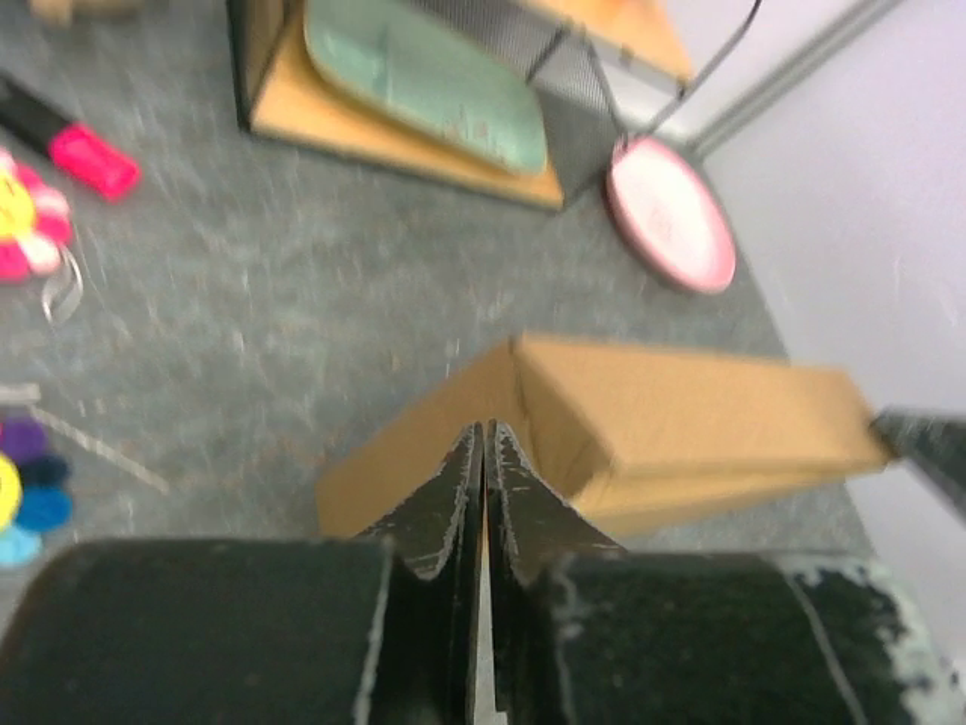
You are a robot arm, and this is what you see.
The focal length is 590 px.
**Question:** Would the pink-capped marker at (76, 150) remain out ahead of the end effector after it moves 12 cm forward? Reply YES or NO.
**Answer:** YES

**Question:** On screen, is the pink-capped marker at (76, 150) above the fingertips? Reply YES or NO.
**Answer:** YES

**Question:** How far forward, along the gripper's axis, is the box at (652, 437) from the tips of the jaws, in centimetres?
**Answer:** ~2.1 cm

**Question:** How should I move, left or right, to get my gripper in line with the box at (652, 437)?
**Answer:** right

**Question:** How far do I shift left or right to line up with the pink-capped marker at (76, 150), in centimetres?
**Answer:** 21.5 cm to the left

